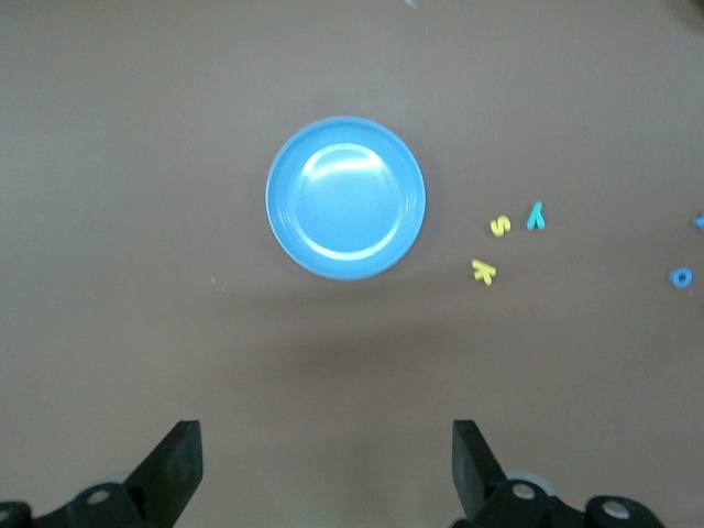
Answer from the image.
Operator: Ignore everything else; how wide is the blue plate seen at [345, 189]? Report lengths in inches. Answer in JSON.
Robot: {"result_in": 7.7}
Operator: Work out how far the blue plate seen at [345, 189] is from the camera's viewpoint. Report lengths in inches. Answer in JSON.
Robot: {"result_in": 21.4}
